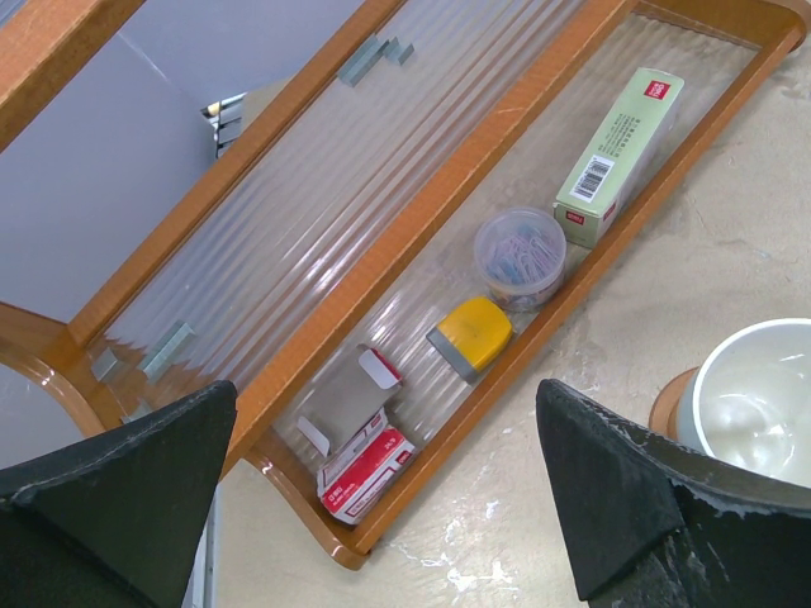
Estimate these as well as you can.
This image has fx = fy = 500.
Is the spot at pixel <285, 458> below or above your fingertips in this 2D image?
The spot at pixel <285, 458> appears below the fingertips in the 2D image.
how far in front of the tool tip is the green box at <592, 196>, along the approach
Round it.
About 18 centimeters along the axis.
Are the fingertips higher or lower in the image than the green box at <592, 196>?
In the image, the fingertips appear lower than the green box at <592, 196>.
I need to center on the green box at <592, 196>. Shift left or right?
For the green box at <592, 196>, it's right.
